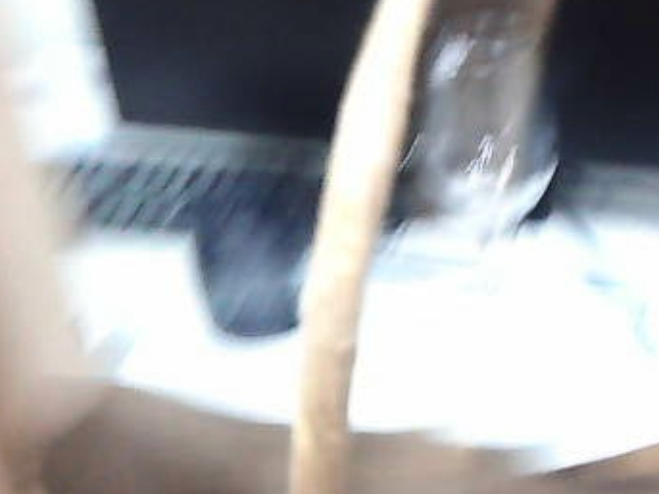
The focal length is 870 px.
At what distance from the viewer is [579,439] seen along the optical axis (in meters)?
0.515

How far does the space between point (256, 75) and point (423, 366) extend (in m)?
0.245

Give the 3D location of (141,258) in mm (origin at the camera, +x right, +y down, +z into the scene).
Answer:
(-156, 9, 751)

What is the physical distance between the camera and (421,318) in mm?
631

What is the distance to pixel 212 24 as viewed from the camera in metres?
0.636

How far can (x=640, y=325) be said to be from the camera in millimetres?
597

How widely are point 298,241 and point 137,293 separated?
0.148 meters

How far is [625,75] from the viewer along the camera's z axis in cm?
55.5

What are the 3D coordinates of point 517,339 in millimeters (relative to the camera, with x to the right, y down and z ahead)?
(130, 64, 598)

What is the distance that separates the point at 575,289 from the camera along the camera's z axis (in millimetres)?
641

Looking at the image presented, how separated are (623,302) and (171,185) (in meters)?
0.421

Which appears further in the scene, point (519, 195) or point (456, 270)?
point (456, 270)

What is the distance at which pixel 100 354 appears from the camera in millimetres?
643

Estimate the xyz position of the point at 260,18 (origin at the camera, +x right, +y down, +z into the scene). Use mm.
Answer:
(-49, -162, 620)

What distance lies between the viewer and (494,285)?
0.653 meters

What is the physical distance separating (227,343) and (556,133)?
10.86 inches

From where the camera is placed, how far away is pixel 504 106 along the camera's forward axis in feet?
1.749

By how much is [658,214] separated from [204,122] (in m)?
0.383

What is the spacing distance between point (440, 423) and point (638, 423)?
12.0cm
